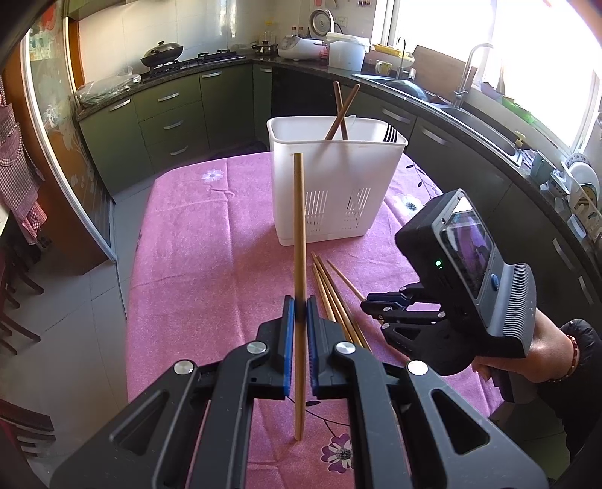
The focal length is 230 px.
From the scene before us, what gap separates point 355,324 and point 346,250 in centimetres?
10.6

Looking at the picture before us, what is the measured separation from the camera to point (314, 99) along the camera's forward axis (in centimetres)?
102.1

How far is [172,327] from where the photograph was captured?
0.231 metres

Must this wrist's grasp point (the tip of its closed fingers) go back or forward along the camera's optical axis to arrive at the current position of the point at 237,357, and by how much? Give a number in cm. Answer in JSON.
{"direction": "back", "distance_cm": 5.7}

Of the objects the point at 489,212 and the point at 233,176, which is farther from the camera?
the point at 489,212

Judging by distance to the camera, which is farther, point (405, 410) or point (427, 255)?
point (427, 255)

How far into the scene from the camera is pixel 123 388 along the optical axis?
66.8 centimetres

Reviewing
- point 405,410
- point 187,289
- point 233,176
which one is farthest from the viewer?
point 233,176

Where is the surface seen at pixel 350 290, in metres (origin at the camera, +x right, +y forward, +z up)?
(0.063, 0.277, -0.055)

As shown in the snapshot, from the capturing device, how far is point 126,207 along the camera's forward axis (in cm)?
133.4

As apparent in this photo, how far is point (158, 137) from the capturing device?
49.78 inches

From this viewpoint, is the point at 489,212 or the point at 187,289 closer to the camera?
the point at 187,289

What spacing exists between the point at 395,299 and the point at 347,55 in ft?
4.176

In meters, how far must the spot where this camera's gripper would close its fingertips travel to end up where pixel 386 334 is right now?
0.096

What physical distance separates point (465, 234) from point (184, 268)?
308mm

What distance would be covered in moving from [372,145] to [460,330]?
0.585 feet

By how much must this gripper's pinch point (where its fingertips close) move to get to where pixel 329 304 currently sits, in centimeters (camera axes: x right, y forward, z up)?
(3.6, 13.2, -3.2)

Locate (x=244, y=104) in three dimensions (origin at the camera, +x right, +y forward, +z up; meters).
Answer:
(-0.411, 1.491, 1.081)

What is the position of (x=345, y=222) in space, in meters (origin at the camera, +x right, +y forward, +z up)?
(0.060, 0.295, 0.031)

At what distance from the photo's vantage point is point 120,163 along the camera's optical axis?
1184 mm

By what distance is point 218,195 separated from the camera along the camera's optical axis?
1.217ft

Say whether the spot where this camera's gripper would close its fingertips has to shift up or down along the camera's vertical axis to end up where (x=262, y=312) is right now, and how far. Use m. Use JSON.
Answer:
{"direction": "down", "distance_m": 0.041}

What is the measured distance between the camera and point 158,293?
0.838 ft

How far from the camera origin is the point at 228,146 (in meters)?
1.698

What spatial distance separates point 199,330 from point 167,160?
5.460 ft

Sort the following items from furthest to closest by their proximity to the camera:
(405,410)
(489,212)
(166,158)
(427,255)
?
1. (166,158)
2. (489,212)
3. (427,255)
4. (405,410)

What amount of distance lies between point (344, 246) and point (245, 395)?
0.276 m
